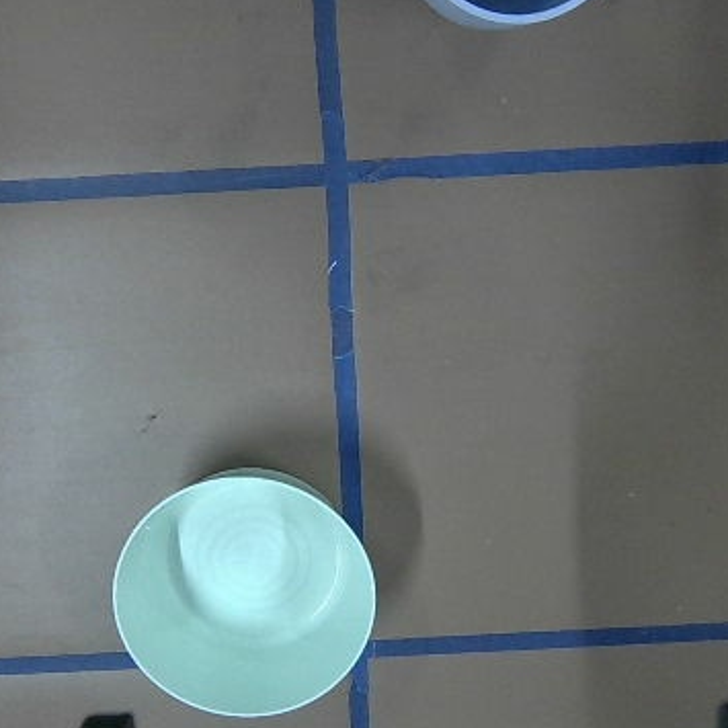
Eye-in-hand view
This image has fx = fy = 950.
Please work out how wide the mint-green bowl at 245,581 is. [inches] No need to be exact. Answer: 5 in, roughly.
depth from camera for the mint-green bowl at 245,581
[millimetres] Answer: That's 475 mm.
